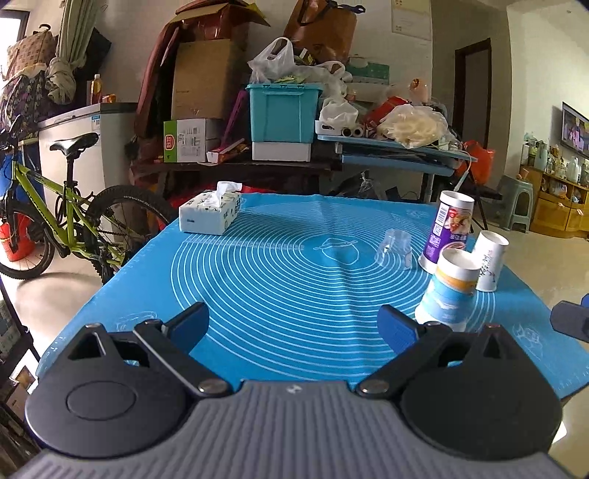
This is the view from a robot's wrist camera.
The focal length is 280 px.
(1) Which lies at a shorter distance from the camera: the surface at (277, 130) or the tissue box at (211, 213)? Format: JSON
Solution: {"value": "tissue box at (211, 213)"}
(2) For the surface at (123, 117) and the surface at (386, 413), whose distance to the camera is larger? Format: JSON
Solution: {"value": "surface at (123, 117)"}
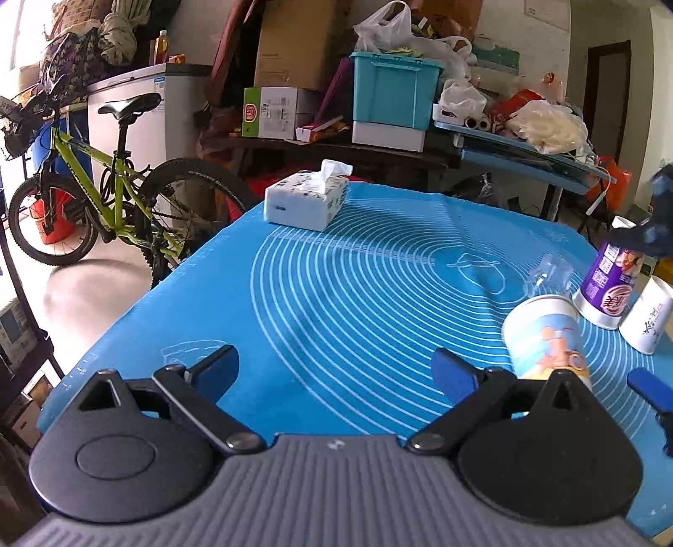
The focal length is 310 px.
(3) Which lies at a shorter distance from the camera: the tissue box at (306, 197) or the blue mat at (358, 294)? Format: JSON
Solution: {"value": "blue mat"}
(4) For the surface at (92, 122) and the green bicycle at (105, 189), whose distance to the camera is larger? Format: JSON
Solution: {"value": "surface at (92, 122)"}
